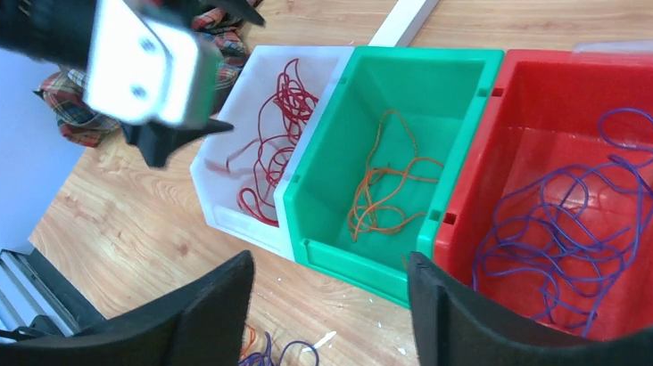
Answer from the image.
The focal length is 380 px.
Q1. Is it true that the part of the green bin @ (436,98) is anywhere but the left half of the image?
A1. yes

Q2. To keep the part of the red bin @ (597,80) in the shot while discarding one half, left or right, which half goes?
A2. left

